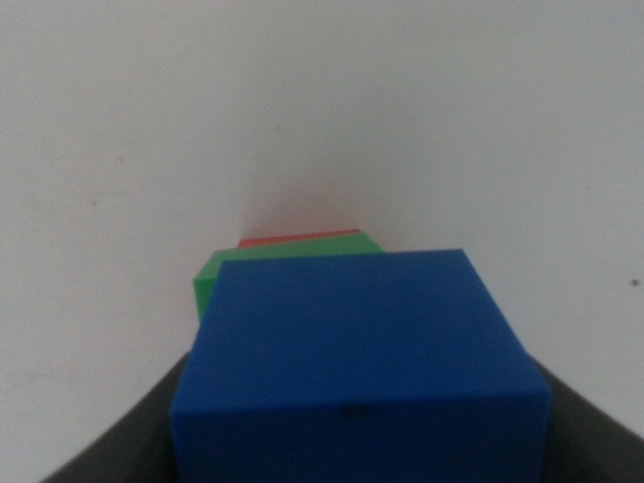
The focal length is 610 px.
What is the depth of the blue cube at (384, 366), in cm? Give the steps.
True size ≈ 5.8 cm
Edges: (187, 366), (534, 366)
Size in pixels = 534 - 187 = 347 px
Depth = focal length · true size / size in pixels = 610 · 5.8 / 347 = 10.2 cm
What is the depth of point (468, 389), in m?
0.093
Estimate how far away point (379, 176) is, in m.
0.247
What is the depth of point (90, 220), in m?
0.237
